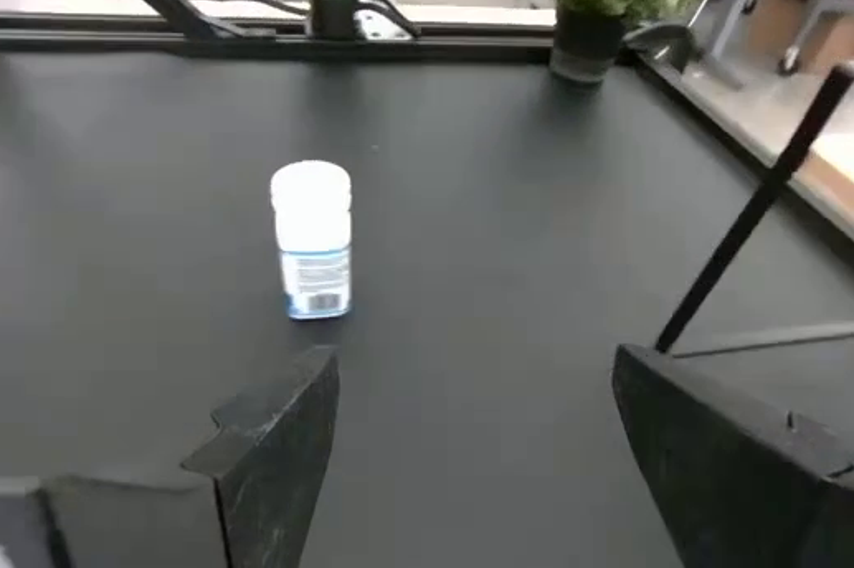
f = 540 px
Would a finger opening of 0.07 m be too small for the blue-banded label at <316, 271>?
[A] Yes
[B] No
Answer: B
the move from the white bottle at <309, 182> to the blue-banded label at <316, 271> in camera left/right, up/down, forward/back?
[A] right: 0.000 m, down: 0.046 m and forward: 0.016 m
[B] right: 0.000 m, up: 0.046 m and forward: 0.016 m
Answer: A
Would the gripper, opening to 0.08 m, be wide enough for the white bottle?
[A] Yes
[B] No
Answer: A
